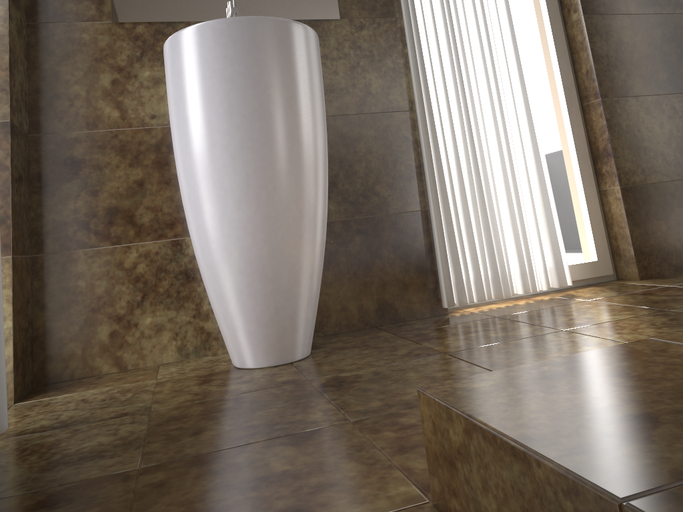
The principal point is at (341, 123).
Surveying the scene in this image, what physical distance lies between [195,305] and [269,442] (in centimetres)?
90

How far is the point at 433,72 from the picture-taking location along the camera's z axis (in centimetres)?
213

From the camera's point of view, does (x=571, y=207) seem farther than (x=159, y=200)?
Yes

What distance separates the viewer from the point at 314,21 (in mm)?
2056

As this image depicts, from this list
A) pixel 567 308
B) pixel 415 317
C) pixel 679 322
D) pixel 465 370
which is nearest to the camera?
pixel 465 370

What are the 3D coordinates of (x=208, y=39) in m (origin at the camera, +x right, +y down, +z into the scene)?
(-0.35, -0.22, 1.51)

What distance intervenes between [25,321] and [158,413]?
0.62 meters

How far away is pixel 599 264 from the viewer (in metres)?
2.26

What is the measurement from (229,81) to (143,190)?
0.54 m

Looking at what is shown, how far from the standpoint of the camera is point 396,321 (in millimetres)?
1902

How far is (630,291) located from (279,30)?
4.84 feet

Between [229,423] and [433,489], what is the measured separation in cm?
51

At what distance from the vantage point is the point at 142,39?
188 centimetres

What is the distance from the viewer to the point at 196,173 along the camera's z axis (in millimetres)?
1494

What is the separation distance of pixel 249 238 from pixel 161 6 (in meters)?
0.90

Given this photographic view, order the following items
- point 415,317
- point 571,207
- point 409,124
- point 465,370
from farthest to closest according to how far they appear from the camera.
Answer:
point 571,207 → point 409,124 → point 415,317 → point 465,370

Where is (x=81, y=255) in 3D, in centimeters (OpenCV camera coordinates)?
(-77, 39, 170)

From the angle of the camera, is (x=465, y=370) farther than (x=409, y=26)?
No

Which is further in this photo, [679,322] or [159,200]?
[159,200]

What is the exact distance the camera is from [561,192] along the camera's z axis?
188 inches

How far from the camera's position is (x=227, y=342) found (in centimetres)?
152

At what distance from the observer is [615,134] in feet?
7.52

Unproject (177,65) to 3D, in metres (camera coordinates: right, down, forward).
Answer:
(-0.44, -0.16, 1.55)
